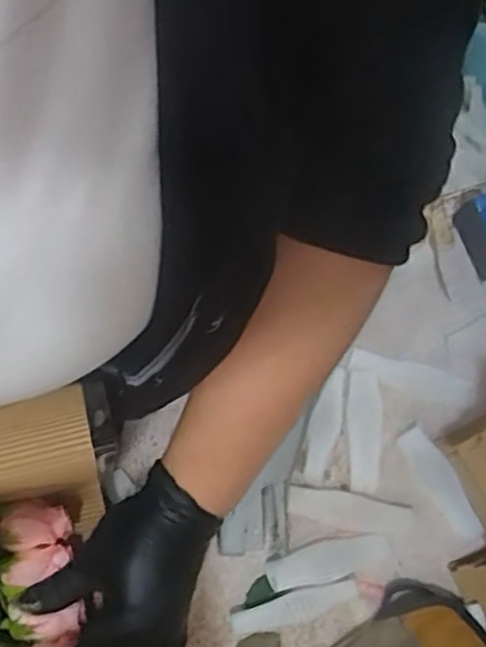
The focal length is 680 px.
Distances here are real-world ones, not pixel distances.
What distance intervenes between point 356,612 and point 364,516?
0.067 metres

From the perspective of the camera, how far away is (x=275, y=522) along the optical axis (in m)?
0.481

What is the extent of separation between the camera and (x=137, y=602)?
356mm

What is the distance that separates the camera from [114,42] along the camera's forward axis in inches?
6.56

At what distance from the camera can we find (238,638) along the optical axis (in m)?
0.472

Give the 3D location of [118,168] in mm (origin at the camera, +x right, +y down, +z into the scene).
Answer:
(-36, -43, 188)

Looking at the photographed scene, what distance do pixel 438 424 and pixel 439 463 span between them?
0.097 ft

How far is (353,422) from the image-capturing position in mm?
526

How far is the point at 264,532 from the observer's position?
18.90 inches

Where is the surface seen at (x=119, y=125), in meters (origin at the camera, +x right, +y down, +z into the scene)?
(-0.034, -0.052, 0.180)

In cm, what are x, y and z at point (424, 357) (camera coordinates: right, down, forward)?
(13.6, 2.8, 55.3)

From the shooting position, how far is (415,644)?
48.6 centimetres

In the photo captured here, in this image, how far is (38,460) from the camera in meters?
0.306

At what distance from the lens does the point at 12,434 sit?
0.309 metres
